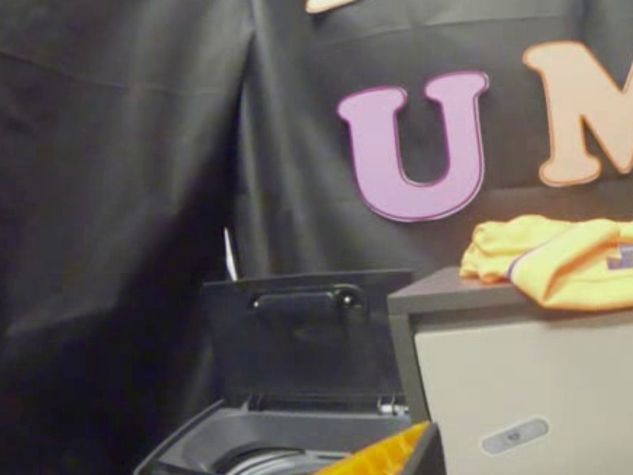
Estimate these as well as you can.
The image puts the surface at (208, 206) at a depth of 92.6 cm.
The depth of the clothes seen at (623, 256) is 28.7 cm.
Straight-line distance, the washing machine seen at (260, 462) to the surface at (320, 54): 88.9 cm.
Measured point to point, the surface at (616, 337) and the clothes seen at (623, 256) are 7.4 cm apart.
